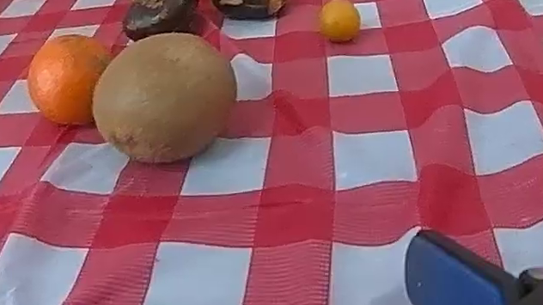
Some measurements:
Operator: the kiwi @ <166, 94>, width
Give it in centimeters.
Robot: 4.8cm
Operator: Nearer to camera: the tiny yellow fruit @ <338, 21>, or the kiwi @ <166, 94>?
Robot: the kiwi
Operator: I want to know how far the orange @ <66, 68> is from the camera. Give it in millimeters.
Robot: 266mm
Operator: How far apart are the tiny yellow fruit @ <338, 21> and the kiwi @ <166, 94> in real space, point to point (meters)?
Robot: 0.109m
